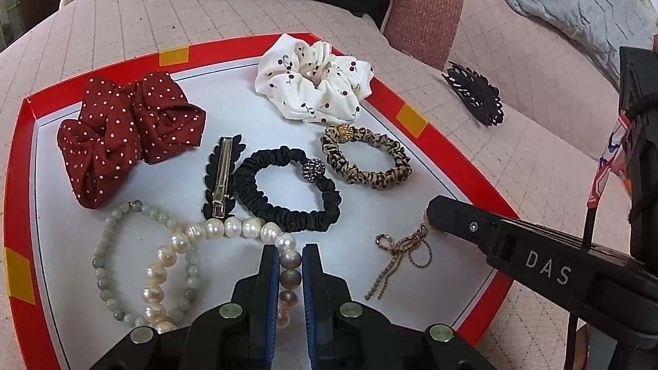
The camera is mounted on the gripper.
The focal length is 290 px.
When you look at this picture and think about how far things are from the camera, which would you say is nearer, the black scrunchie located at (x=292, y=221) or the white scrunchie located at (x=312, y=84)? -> The black scrunchie
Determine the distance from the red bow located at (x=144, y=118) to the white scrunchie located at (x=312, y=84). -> 11.3cm
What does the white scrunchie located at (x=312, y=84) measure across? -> 8.6cm
